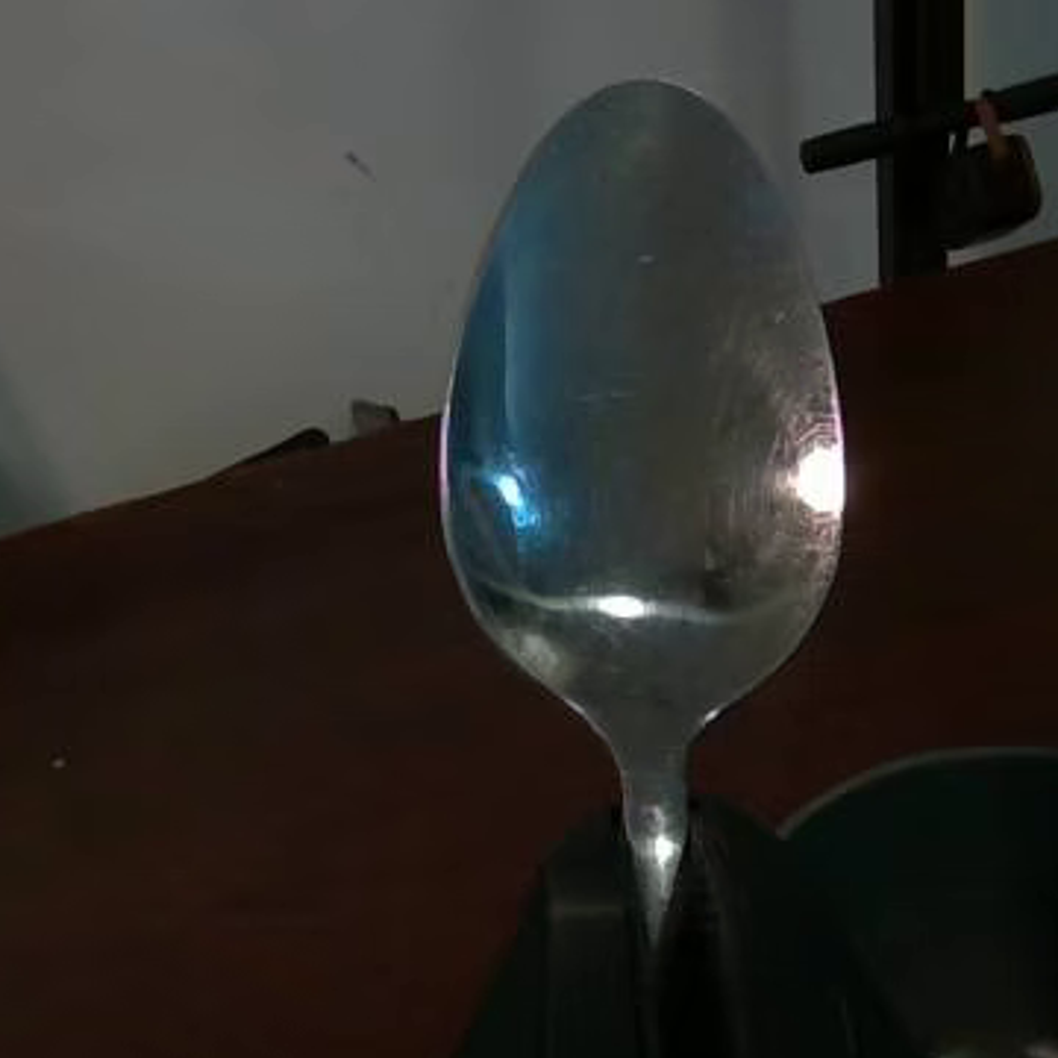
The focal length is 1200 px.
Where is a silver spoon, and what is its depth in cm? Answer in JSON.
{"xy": [642, 409], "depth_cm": 12.4}
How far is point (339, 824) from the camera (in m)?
0.342
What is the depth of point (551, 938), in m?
0.083
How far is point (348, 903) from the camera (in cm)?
31.7
